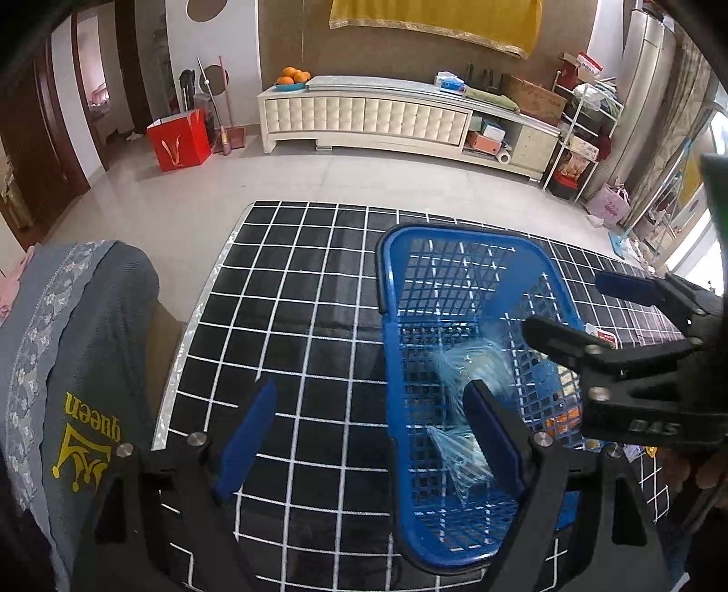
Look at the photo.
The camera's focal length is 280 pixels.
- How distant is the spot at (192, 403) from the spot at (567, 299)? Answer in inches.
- approximately 15.5 inches
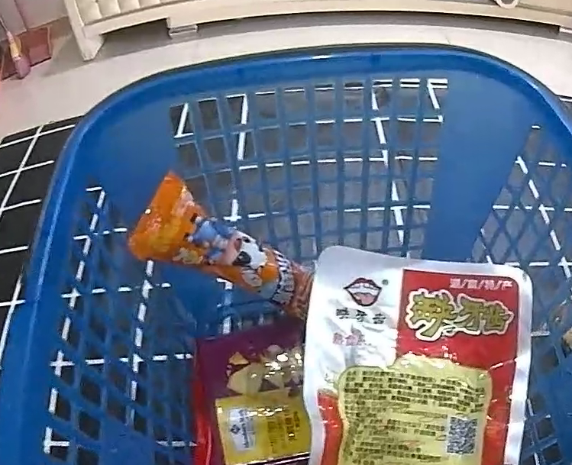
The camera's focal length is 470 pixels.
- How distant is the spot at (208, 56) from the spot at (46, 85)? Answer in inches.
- approximately 23.1 inches
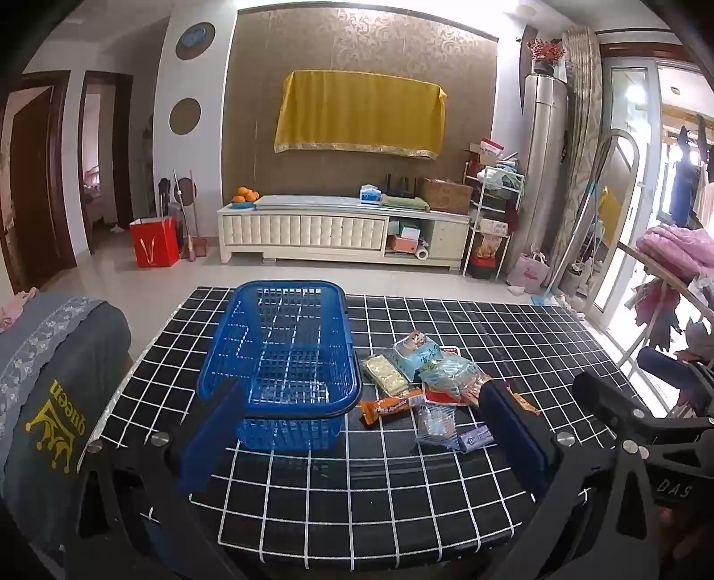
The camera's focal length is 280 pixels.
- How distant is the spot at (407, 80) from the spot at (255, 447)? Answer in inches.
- approximately 83.7 inches
